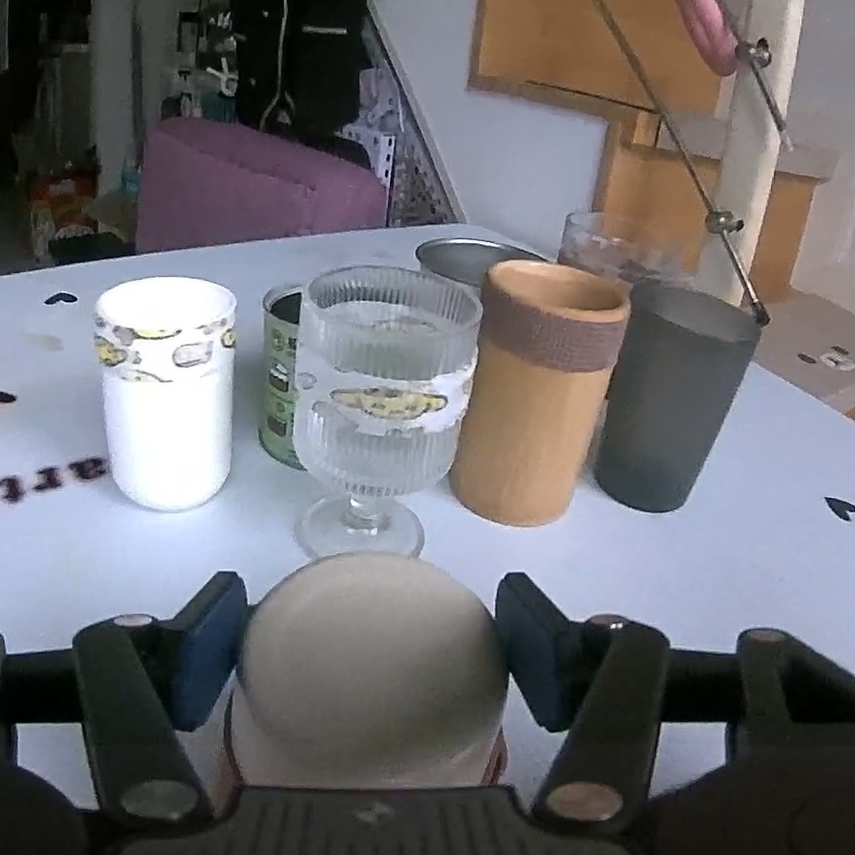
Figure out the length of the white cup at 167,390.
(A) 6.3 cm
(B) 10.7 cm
(B)
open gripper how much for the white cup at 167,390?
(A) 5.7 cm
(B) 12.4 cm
(A)
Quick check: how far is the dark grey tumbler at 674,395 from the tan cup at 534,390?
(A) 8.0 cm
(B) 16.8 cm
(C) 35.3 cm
(A)
